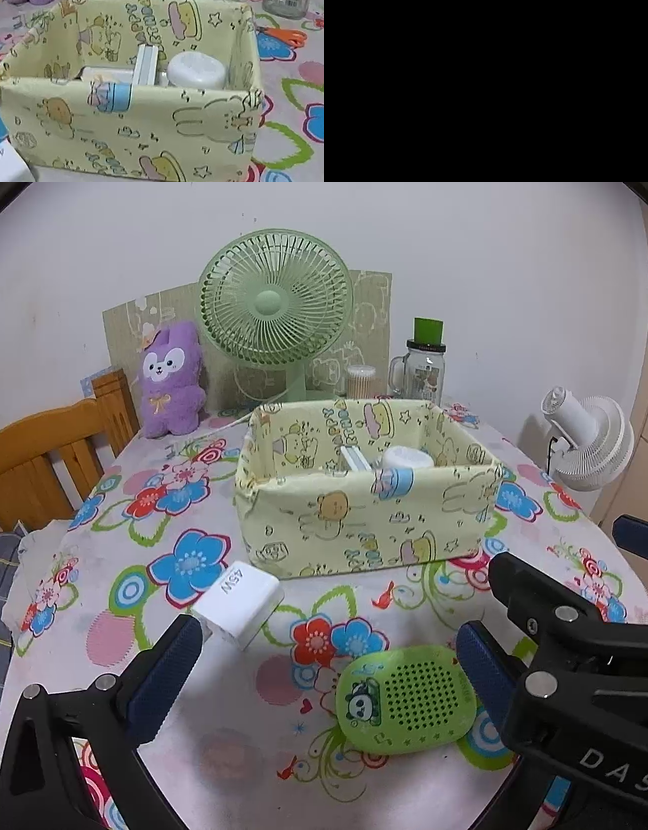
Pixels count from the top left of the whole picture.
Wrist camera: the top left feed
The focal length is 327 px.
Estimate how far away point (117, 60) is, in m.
0.355
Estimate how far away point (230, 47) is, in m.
0.338
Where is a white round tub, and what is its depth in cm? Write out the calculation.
Position in the image: (197, 70)
Edge pixels: (167, 66), (227, 73)
Span in pixels = √((227 - 167)² + (73 - 66)²) = 60 px
Real span ≈ 5.4 cm
Depth = focal length × real span / span in pixels = 327 × 5.4 / 60 = 29.4 cm
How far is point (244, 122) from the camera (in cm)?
21.2
